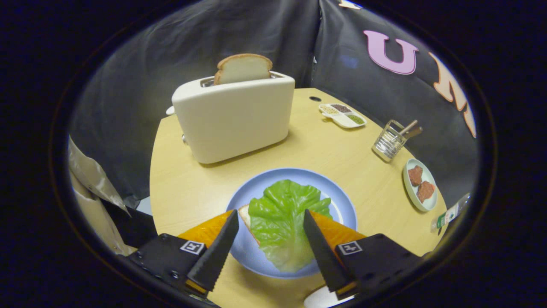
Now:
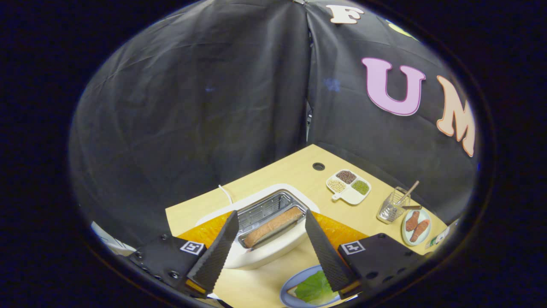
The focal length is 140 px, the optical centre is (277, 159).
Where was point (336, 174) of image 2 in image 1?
[331, 104]
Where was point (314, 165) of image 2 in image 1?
[311, 97]
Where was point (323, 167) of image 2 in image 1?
[319, 100]
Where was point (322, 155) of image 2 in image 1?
[321, 94]
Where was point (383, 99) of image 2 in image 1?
[382, 60]
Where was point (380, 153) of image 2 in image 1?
[381, 105]
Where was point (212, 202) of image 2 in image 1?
hidden
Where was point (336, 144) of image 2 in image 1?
[338, 93]
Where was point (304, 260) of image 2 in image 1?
[277, 161]
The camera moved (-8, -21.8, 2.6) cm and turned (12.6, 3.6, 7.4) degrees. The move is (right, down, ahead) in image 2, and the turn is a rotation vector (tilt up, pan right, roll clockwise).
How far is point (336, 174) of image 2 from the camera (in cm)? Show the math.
Match in image 1: (331, 104)
Lens distortion: too large to triangulate
Depth ~ 51.6 cm
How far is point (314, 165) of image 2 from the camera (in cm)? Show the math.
Match in image 1: (311, 97)
Lens distortion: too large to triangulate
Depth ~ 59.6 cm
